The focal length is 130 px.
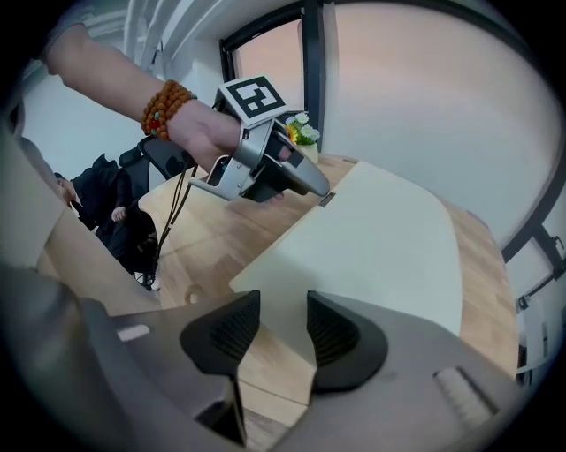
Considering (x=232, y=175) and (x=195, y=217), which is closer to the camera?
(x=232, y=175)

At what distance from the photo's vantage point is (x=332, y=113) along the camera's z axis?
2.202 feet

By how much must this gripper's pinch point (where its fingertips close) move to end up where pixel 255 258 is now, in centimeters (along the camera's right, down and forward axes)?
(-4.0, -0.1, 10.1)

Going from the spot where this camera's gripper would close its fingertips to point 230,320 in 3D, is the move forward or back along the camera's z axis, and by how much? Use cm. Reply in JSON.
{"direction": "back", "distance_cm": 4.0}

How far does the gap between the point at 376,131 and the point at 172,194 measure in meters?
1.061

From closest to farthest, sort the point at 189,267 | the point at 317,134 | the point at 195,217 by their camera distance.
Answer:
the point at 189,267, the point at 195,217, the point at 317,134

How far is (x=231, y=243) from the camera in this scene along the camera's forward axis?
231mm

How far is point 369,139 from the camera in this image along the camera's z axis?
640 mm

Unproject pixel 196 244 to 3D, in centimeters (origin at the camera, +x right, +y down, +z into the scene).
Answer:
(-17.1, 3.7, 23.1)

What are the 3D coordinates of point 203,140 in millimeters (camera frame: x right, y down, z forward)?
(-90, -95, 120)

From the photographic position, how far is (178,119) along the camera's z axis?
0.101 metres

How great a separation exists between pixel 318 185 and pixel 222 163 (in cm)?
12.1

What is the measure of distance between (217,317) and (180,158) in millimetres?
1293

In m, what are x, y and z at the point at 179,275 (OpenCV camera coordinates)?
(-0.180, 0.086, 0.185)

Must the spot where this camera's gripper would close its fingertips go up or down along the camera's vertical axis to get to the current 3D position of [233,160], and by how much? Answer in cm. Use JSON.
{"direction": "up", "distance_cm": 12.4}

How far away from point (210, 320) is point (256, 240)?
0.177m

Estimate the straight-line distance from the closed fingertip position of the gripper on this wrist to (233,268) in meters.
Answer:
0.115

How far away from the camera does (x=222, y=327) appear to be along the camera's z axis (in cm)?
6.0

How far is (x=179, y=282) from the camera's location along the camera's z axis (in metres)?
0.176

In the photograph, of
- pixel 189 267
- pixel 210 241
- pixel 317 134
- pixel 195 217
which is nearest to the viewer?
pixel 189 267

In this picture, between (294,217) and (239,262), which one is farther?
(294,217)

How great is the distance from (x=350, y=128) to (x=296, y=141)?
55.8cm

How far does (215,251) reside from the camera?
220mm

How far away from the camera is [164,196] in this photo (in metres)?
0.394

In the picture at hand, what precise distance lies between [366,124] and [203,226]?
0.952 metres

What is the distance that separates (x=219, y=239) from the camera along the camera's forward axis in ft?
0.781

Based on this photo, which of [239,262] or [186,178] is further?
[186,178]
